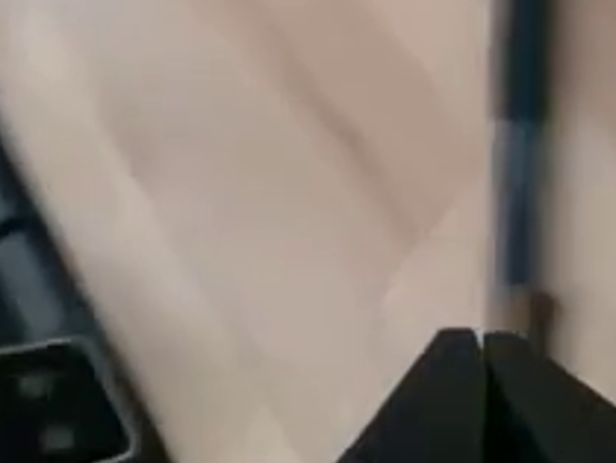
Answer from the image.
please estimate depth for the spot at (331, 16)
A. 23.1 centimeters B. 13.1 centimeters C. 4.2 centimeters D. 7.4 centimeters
A
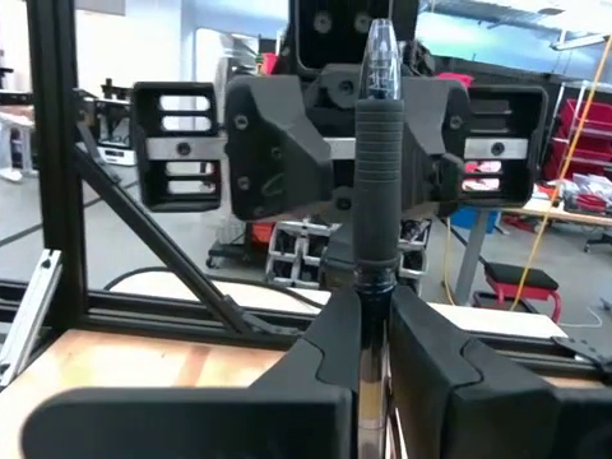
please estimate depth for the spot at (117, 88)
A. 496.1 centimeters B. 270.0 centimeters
A
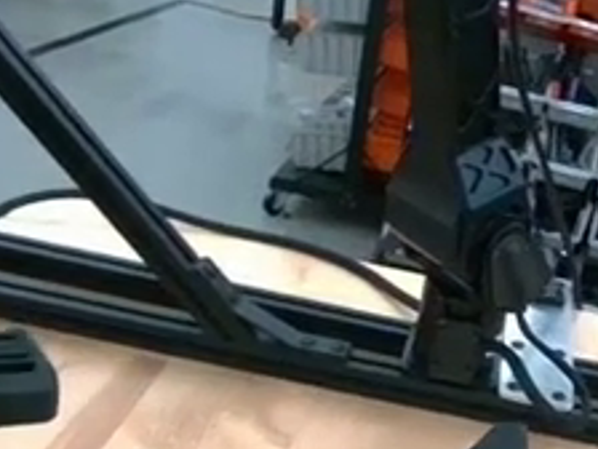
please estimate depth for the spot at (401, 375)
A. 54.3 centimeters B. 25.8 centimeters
A
